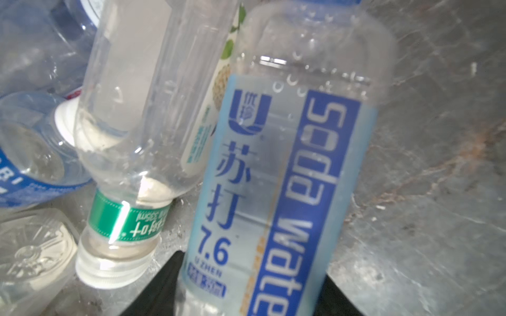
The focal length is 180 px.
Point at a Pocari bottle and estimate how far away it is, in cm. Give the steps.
Position in the image: (43, 171)
Endpoints: (45, 93), (45, 201)
Apparent size = 201 − 93 = 108 px
True size ≈ 6.3 cm
Distance = focal length × true size ÷ apparent size = 180 × 6.3 ÷ 108 = 10.5 cm
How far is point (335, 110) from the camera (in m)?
0.055
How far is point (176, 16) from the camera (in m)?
0.071
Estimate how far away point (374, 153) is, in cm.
10.1
